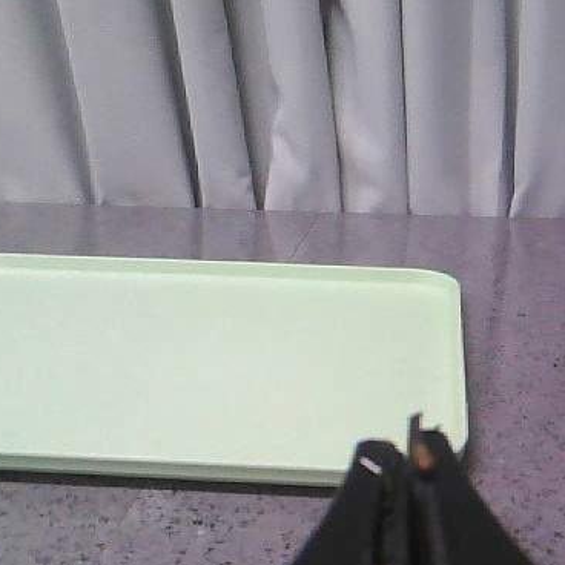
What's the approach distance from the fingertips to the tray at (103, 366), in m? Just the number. 0.267
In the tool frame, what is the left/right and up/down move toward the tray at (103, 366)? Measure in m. left: 0.158, down: 0.111
